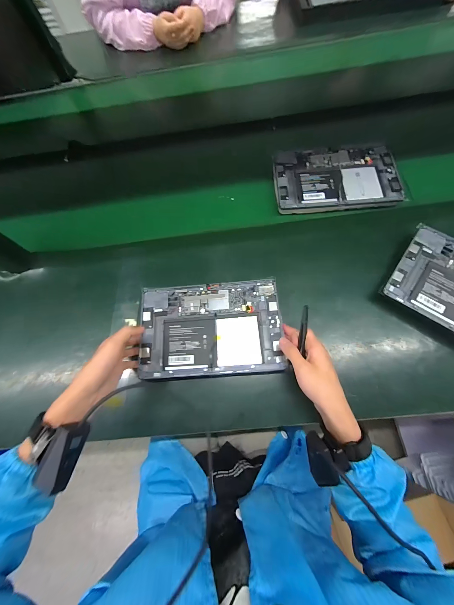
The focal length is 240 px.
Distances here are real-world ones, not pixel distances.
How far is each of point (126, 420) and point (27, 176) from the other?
62.0 centimetres

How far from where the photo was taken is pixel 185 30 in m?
0.762

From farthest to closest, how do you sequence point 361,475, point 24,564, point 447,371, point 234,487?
point 24,564 > point 234,487 > point 447,371 > point 361,475

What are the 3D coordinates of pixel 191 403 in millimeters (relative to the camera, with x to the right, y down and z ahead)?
(-63, 179, 427)

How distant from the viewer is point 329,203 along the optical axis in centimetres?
51.4

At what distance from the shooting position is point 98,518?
1.002m

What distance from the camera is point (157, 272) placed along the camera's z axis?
20.91 inches

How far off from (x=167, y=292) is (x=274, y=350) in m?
0.227

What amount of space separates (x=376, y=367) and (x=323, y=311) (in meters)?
0.127

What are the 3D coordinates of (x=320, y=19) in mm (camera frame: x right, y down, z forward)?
(386, -1169, 999)

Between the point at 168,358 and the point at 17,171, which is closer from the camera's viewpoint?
the point at 168,358

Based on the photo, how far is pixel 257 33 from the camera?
3.355 feet

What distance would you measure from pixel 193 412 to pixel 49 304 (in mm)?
385

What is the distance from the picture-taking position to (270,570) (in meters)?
0.244

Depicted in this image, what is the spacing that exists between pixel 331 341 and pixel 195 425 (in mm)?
282

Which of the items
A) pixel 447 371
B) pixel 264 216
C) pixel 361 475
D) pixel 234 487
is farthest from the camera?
pixel 264 216

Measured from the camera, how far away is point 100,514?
100.8 cm

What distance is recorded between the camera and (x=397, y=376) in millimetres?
409

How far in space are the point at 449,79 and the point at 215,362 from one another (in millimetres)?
1919

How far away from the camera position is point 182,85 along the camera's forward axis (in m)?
1.164

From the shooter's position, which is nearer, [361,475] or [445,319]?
[361,475]

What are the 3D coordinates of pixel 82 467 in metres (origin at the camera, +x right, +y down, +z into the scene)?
(-0.618, 0.706, 1.035)

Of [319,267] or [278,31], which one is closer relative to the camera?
[319,267]
